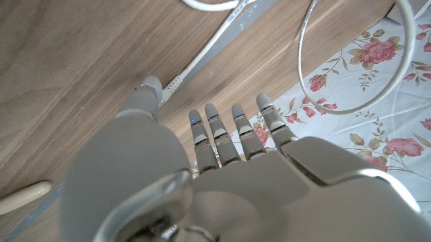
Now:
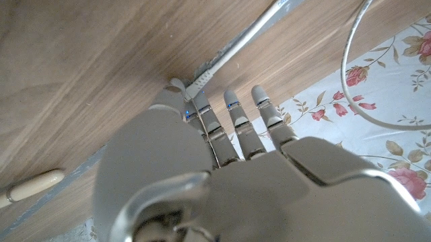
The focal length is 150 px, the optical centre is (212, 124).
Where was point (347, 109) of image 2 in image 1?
[314, 111]
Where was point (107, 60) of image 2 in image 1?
[99, 67]
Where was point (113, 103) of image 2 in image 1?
[103, 108]
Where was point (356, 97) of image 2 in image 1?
[320, 99]
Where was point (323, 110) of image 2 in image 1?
[295, 114]
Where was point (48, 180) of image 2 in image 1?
[35, 192]
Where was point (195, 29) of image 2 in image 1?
[170, 43]
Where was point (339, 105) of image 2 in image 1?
[308, 108]
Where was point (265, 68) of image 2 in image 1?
[236, 77]
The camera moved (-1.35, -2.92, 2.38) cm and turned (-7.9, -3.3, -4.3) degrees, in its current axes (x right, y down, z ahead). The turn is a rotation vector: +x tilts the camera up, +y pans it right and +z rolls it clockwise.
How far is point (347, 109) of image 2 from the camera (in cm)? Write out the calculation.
In image 1: (314, 111)
Lens distortion: small
With the camera's turn undone = (314, 111) rotated by (7.9, 3.3, 4.3) degrees = (331, 97)
Parallax in x = 331 - 347 = -16 px
Pixels from centre = 331 - 212 = 119 px
Depth = (focal length * move right - pixels from centre * move ahead) / parallax = (150 * (-1.35) - 119 * 2.38) / (-16) = (-202.5 - 283.22) / (-16) = -485.72 / (-16) = 30.4 cm
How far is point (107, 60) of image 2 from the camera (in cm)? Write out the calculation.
In image 1: (99, 67)
Lens distortion: small, but non-square pixels can throw off triangulation
Depth: about 10.3 cm
